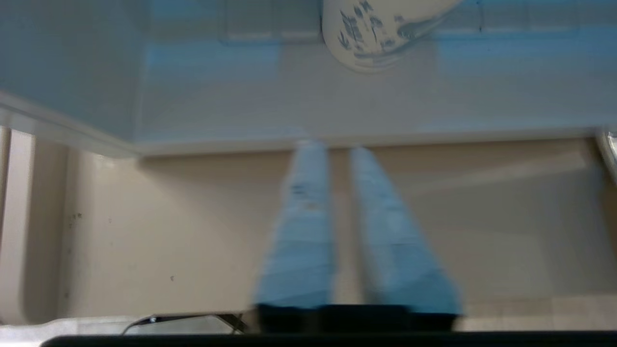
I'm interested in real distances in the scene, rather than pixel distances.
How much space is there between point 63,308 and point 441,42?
11.55 inches

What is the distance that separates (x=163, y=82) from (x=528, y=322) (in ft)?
4.45

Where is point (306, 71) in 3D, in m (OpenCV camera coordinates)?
(-0.002, -0.058, 0.175)

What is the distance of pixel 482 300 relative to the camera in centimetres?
21.8

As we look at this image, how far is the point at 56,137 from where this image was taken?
0.14 meters

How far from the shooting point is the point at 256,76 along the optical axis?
174 mm

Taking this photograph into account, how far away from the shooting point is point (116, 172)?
217 millimetres

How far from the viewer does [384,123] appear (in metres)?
0.18

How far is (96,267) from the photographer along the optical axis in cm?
21.1

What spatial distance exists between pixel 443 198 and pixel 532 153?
7.6cm

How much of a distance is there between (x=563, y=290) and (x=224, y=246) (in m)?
0.24

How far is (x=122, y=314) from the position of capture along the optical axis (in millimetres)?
209

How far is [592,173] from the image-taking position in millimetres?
227

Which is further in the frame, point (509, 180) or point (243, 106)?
point (509, 180)

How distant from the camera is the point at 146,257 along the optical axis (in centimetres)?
21.2

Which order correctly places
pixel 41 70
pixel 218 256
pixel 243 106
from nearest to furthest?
pixel 41 70 → pixel 243 106 → pixel 218 256

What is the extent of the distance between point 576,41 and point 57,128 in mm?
275

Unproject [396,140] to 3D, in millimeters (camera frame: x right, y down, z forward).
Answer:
(53, -20, 189)

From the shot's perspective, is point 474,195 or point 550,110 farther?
point 474,195

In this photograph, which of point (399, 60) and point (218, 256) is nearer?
point (399, 60)

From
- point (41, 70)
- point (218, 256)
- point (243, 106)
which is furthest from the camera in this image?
point (218, 256)

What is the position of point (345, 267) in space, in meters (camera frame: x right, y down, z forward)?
(0.025, 0.064, 0.215)

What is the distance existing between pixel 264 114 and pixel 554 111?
0.17m
